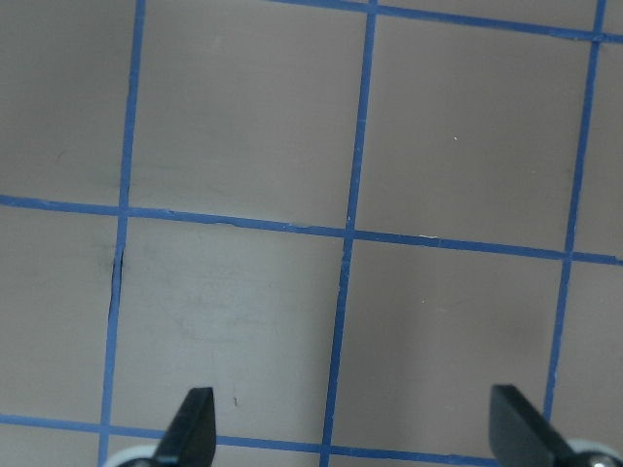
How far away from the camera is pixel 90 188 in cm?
47.4

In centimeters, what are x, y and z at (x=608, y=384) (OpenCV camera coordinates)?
(32.6, 16.9, 49.8)

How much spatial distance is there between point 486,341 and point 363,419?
159 millimetres

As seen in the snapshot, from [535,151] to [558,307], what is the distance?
0.173 meters

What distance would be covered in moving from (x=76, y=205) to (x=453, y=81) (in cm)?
42.0

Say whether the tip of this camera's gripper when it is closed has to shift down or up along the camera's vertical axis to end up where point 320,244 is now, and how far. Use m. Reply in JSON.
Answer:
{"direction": "up", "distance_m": 0.046}

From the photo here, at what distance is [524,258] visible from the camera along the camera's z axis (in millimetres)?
490

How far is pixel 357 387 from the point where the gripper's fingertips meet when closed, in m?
0.350

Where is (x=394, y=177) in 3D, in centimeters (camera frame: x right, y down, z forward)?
(8.4, -5.9, 48.2)

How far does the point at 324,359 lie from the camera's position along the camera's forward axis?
48.9 centimetres

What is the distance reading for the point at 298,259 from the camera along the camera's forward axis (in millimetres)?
483

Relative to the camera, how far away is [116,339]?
1.581ft

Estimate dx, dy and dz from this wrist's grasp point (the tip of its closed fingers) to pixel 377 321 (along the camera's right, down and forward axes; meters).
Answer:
(0.055, 0.038, 0.328)

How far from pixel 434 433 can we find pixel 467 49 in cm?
41.8

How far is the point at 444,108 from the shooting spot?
48.0cm

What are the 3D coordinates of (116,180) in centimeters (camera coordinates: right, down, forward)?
(-21.0, -5.5, 47.4)

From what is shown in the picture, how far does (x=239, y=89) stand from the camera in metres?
0.474

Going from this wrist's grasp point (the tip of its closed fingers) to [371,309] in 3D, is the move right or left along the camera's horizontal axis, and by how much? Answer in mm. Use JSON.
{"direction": "right", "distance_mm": 48}

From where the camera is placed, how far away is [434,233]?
486 millimetres

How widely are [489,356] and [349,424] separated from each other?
0.170m

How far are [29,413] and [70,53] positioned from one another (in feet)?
1.266

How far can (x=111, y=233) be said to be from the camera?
0.477 metres
